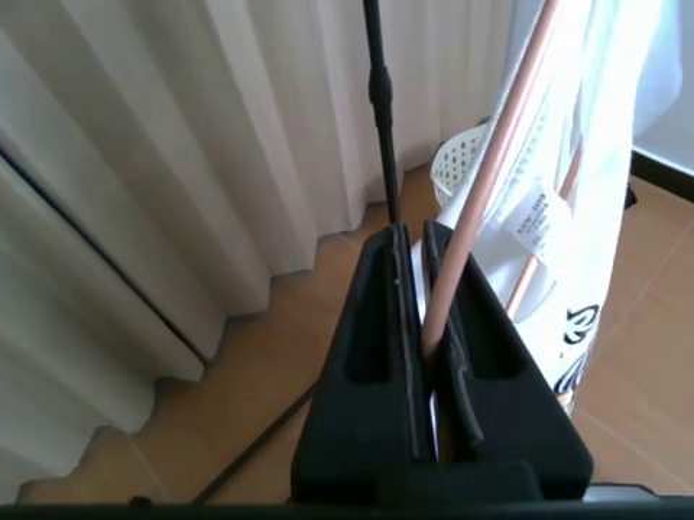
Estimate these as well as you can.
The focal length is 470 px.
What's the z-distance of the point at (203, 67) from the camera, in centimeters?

86.9 cm

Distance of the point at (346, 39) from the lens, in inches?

41.9 in

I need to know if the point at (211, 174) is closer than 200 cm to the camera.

Yes

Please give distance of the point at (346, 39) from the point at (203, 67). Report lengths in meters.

0.358 m

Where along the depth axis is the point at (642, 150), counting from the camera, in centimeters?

152.3 cm

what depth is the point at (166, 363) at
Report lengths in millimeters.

1228 mm

